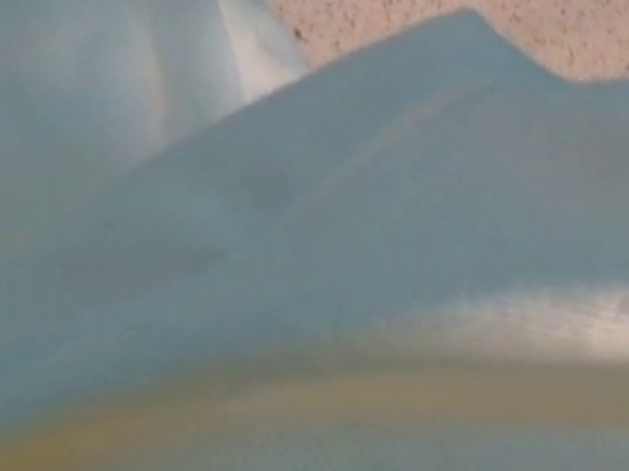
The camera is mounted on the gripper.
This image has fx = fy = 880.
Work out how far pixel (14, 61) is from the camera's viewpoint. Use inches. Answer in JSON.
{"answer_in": 8.5}

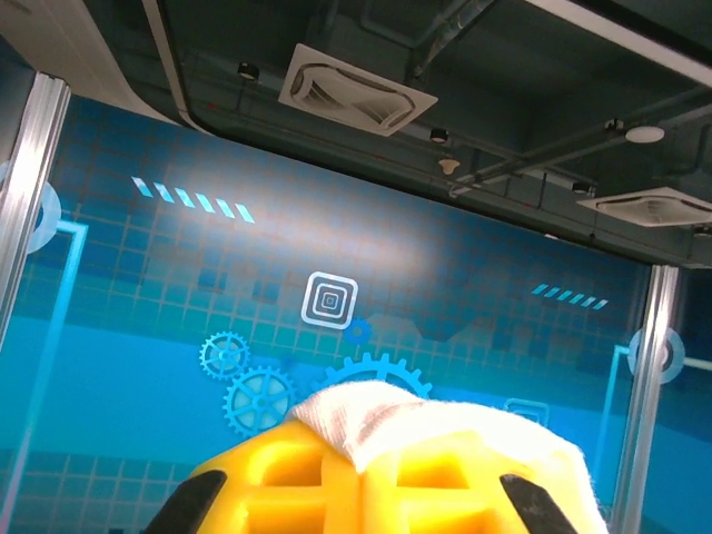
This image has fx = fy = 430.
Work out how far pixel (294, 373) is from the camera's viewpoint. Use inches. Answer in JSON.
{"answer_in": 29.1}

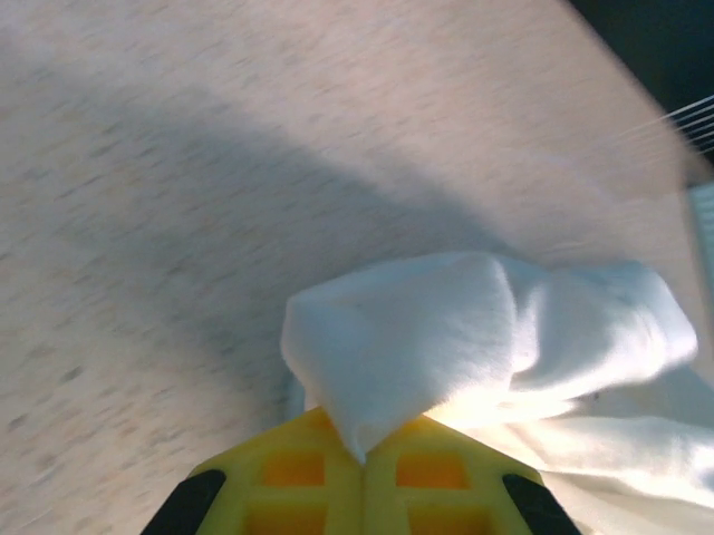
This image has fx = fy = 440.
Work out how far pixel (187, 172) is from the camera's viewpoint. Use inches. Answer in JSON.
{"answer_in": 7.1}

